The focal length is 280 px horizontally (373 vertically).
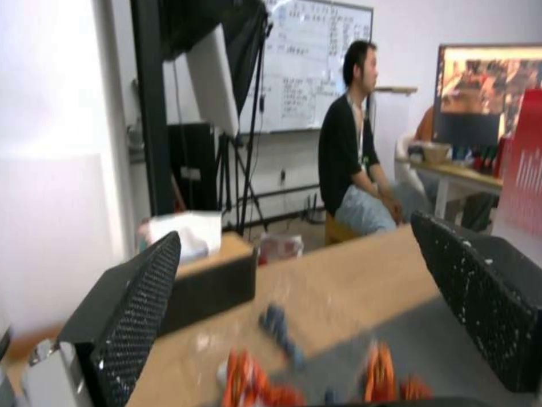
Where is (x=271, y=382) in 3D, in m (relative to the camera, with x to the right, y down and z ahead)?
(0.001, 0.185, 0.380)

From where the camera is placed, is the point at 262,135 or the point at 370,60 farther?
the point at 262,135

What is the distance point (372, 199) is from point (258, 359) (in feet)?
4.941

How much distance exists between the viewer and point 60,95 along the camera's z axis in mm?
425

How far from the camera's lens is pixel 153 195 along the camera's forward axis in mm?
652

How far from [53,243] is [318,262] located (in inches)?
20.27

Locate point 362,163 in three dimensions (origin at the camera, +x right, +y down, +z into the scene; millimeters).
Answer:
(639, -207, 1941)

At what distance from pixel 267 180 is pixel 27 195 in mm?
2513

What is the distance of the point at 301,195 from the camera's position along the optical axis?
10.142 ft

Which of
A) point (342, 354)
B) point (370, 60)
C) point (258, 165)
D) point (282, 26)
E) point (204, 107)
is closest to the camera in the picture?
point (342, 354)

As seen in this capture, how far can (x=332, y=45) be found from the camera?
2.645 m

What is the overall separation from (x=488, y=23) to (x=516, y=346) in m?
4.869

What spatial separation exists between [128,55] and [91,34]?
210.5 centimetres

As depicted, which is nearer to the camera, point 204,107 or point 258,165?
point 204,107

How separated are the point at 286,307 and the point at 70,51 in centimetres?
47.5

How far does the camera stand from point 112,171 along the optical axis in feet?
1.548

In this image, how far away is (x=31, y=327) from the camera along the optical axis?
0.429 m

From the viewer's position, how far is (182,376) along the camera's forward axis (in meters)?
0.394

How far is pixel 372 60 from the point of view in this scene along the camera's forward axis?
5.808 ft

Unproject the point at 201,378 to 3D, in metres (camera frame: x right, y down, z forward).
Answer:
(-0.098, 0.186, 0.390)

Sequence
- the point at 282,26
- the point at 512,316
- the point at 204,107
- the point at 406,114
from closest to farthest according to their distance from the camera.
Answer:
the point at 512,316, the point at 204,107, the point at 282,26, the point at 406,114

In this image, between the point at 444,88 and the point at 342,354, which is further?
the point at 444,88

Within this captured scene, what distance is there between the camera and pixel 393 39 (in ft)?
9.892
